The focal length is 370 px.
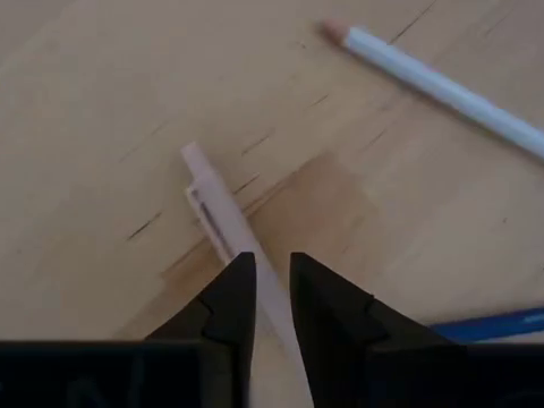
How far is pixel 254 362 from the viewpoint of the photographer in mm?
131

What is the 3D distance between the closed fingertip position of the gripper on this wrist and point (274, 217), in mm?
25

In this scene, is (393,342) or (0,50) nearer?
(393,342)

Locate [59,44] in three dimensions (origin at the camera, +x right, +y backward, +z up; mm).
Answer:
(-70, -116, 53)

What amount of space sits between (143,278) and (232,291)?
0.06m

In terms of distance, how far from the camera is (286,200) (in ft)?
0.43

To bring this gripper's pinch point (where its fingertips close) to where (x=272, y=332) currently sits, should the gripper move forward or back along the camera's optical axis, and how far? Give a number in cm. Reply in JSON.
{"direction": "forward", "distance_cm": 2.1}

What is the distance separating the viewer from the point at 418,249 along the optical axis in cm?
13.9

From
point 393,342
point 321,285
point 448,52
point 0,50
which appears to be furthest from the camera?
point 448,52

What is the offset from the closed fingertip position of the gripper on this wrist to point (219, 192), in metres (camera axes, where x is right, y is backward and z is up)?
(-0.020, -0.015, 0.024)

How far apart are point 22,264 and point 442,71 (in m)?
0.16

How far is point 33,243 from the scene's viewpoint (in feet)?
0.38

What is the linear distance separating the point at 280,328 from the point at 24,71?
123mm

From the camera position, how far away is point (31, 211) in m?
0.12

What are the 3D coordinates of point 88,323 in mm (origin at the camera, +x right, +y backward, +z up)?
(-63, -120, -41)

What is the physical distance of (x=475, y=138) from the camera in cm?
14.2

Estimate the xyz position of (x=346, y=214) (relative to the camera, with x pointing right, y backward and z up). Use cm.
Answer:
(2.6, -13.4, -0.4)

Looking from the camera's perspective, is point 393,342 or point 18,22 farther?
point 18,22

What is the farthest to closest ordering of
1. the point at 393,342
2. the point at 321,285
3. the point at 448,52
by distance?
1. the point at 448,52
2. the point at 321,285
3. the point at 393,342

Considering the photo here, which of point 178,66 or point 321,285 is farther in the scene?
point 178,66

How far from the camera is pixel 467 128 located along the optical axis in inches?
5.55

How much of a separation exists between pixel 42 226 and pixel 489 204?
0.527ft

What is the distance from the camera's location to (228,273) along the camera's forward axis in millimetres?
86

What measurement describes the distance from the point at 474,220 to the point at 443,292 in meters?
0.03

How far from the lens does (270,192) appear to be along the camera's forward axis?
0.425 ft

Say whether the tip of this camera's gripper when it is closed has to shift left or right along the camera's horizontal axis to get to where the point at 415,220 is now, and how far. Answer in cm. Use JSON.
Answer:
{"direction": "right", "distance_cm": 5.1}

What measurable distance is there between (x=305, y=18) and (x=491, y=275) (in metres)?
0.12
